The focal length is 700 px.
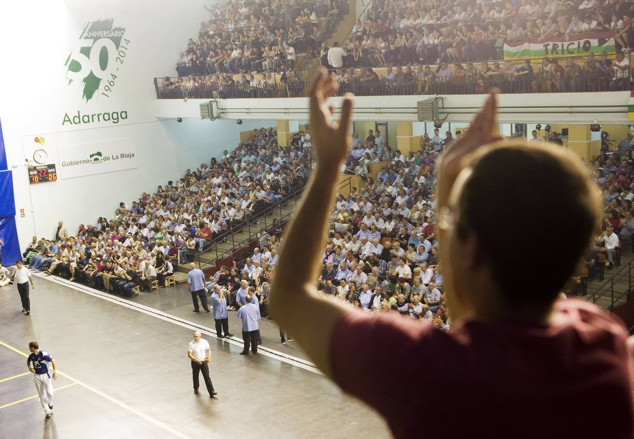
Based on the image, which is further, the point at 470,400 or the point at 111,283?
the point at 111,283

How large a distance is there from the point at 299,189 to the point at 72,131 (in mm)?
8401

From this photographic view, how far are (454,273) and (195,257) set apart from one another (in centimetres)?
1984

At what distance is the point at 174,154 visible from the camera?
26.5 metres

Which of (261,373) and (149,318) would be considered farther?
(149,318)

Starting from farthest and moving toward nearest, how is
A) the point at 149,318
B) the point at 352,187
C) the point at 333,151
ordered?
the point at 352,187, the point at 149,318, the point at 333,151

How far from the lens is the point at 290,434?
1058cm

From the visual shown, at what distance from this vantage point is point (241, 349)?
14.1m

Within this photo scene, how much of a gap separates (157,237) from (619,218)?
43.1 feet

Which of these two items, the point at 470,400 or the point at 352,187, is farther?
the point at 352,187

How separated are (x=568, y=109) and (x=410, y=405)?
1471 centimetres

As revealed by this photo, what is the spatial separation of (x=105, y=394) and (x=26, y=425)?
1.40 m

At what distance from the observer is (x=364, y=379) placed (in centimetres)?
88

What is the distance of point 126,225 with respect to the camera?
74.5 feet

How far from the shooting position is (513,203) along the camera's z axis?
0.85 meters

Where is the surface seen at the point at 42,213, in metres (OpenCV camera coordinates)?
(-9.16, -0.20, 23.19)

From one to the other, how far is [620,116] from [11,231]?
1825cm

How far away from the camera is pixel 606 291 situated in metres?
12.0

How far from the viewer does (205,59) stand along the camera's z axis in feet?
84.8

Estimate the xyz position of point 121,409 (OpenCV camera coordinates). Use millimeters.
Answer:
(-3334, 3231, 11852)

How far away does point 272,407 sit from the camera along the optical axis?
11.5m

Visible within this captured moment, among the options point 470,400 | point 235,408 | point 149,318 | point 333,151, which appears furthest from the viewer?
point 149,318

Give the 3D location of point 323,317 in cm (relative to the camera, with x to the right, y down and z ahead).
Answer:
(1, 13, 93)
